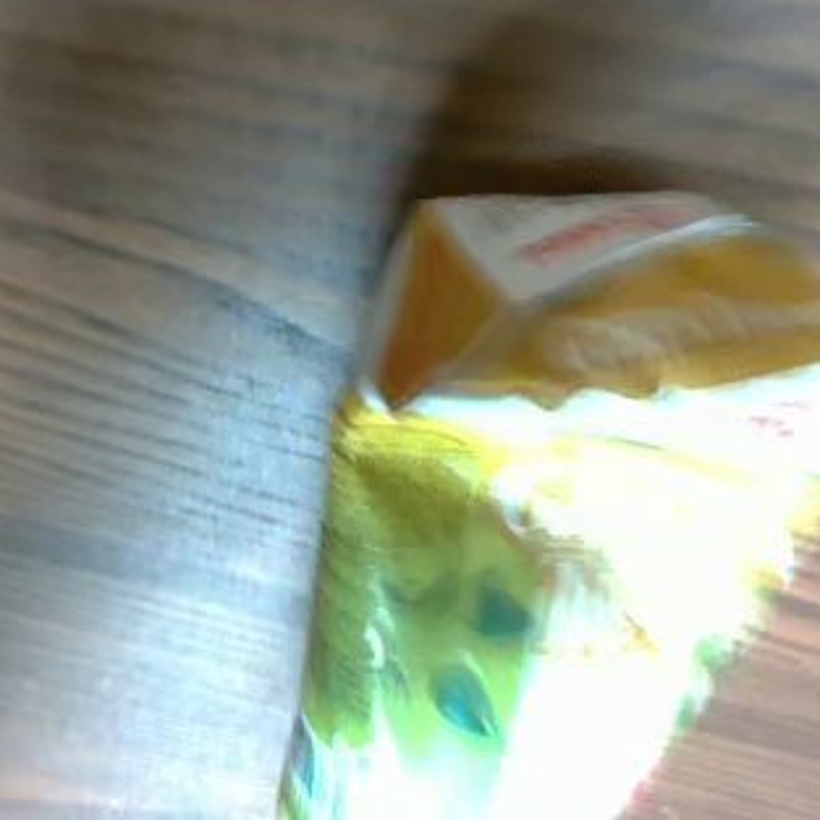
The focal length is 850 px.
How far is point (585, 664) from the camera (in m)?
0.124
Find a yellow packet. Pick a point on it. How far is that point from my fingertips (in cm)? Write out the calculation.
Where the fingertips would meet: at (370, 652), depth ~ 9.5 cm
Yellow packet: at (611, 404), depth ~ 9.9 cm
Ahead = object depth - fingertip depth = 9.9 - 9.5 = 0.4 cm
Right of the fingertips ~ 2.8 cm
Down from the fingertips ~ -2.8 cm
Straight-line distance = sqrt(ahead**2 + right**2 + down**2) = sqrt(0.4**2 + 2.8**2 + (-2.8)**2) = 4.0 cm
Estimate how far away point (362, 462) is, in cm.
11.3
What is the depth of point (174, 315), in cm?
14.4
